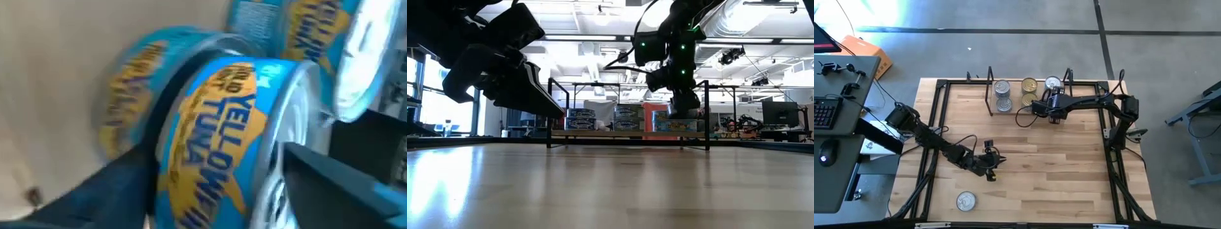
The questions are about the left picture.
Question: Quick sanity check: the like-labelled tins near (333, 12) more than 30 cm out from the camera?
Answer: No

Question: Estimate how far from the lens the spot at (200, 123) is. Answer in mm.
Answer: About 92 mm

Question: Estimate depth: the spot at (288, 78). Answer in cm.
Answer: About 9.2 cm

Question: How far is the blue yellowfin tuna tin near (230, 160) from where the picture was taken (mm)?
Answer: About 86 mm

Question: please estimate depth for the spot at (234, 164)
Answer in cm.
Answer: About 8.5 cm

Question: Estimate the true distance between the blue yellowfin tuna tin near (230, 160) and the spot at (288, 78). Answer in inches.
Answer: About 1.1 in

